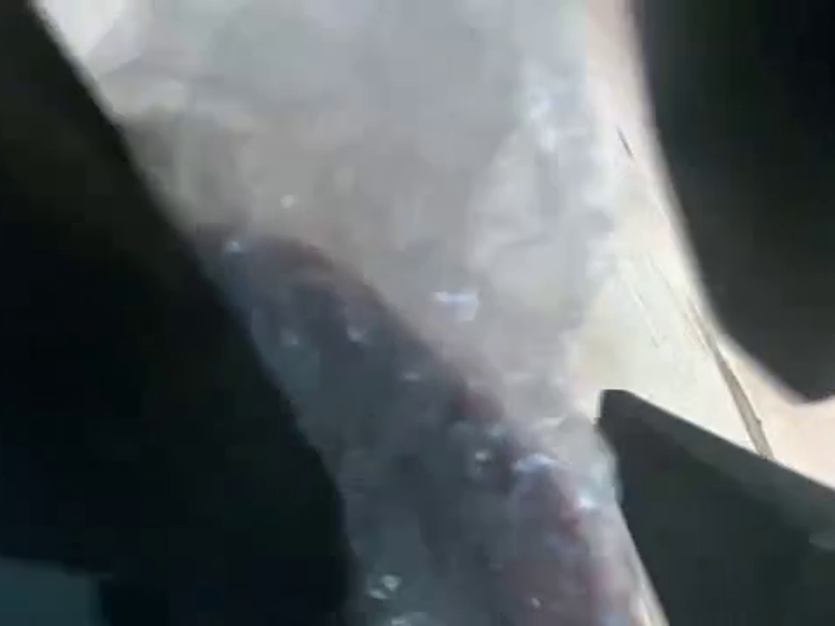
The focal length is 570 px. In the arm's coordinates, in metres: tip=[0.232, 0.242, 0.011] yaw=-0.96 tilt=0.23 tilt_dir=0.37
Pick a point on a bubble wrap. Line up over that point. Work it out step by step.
Bubble wrap: at (454, 433)
Spot straight below the gripper: (463, 388)
Offset right in the picture ≈ -0.002 m
Offset up in the picture ≈ -0.010 m
Picture right, in the arm's axes = (cos(yaw), sin(yaw)) = (cos(-0.96), sin(-0.96)) = (0.574, -0.819)
Picture up, in the arm's axes = (-sin(yaw), cos(yaw)) = (0.819, 0.574)
Move = offset right * picture right + offset up * picture up = -0.002 * (0.574, -0.819) + (-0.010) * (0.819, 0.574) = (-0.009, -0.004) m
Goal = tip + move = (0.232, 0.242) + (-0.009, -0.004) = (0.223, 0.238) m
Length of the move = sqrt((-0.009)^2 + (-0.004)^2) = 0.010 m
Lined up to begin with (within 0.02 m)? 0.010 < 0.02, so yes
